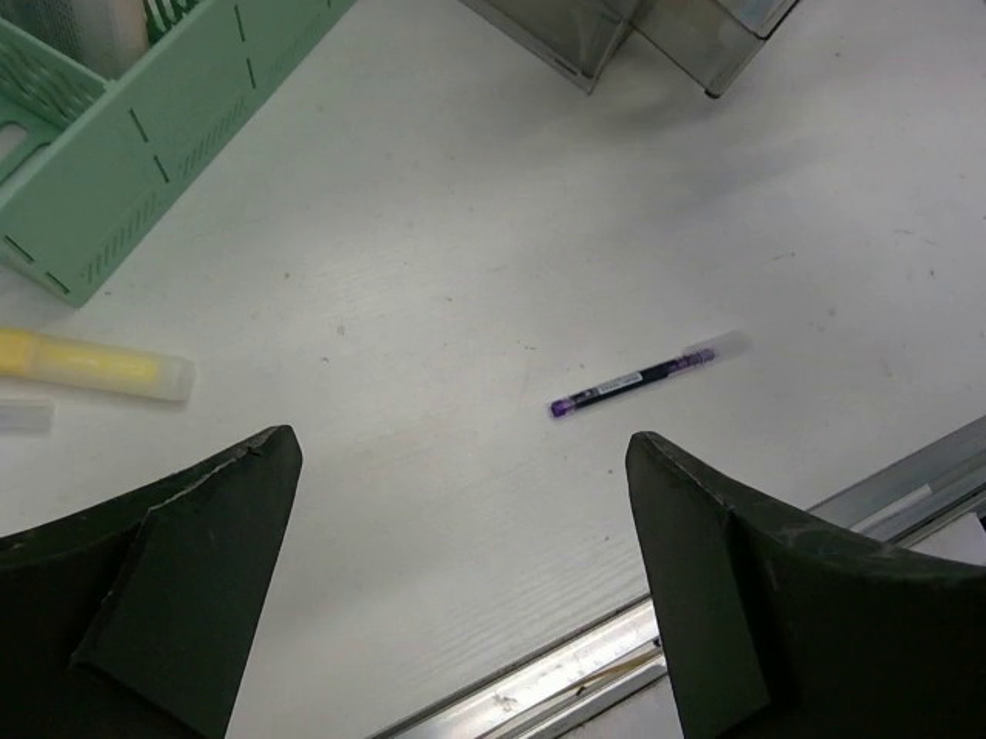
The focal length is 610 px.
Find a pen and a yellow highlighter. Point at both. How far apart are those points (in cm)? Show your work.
Pen: pixel (727, 345), depth ≈ 39.3 cm
Yellow highlighter: pixel (33, 354), depth ≈ 29.9 cm
Difference across the image ≈ 38.5 cm
Depth difference = 39.3 - 29.9 = 9.4 cm
Total distance = sqrt(difference across the image^2 + depth difference^2) = sqrt(38.5^2 + 9.4^2) = 39.6 cm
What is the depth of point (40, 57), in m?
0.272
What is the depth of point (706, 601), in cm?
9.7
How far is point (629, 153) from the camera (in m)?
0.422
